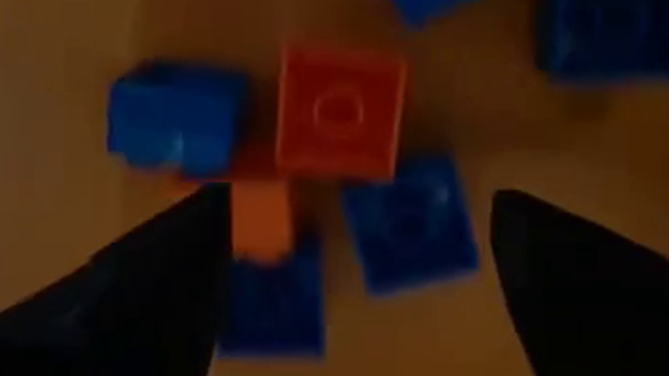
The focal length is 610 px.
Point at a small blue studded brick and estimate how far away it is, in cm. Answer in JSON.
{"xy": [177, 102], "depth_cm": 15.2}
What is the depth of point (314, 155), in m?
0.160
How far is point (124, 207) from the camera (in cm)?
19.6
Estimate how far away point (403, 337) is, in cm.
19.7
